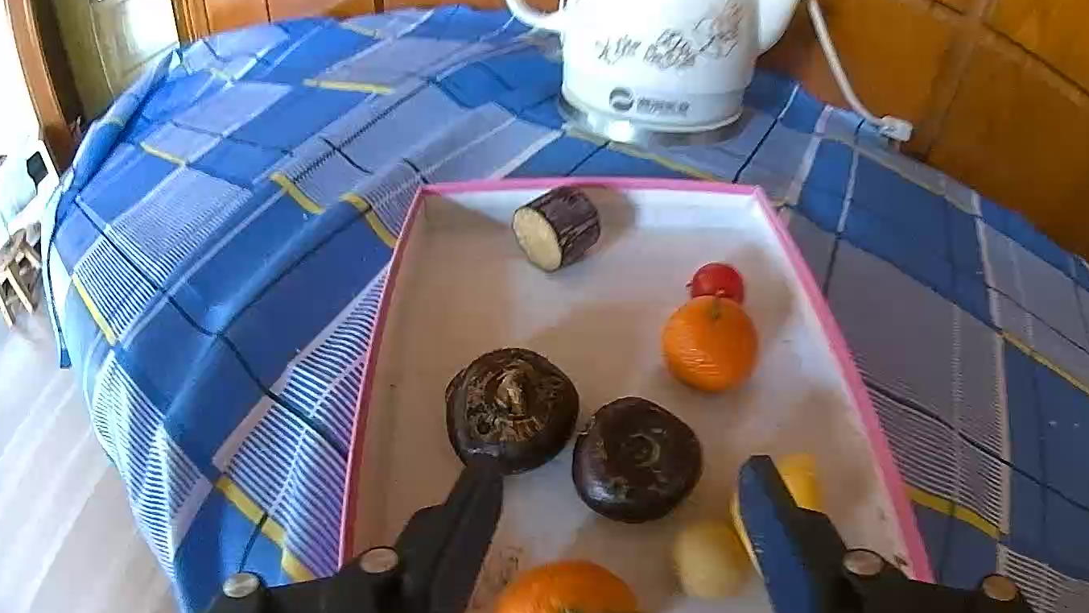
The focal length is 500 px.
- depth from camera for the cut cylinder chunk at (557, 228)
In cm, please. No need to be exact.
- 22 centimetres
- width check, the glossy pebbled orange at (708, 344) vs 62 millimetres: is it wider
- no
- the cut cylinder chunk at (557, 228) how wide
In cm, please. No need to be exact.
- 4 centimetres
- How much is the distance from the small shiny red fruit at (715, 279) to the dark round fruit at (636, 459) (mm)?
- 98 millimetres
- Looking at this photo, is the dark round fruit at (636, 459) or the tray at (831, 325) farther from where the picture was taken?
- the tray
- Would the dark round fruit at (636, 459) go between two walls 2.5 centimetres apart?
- no
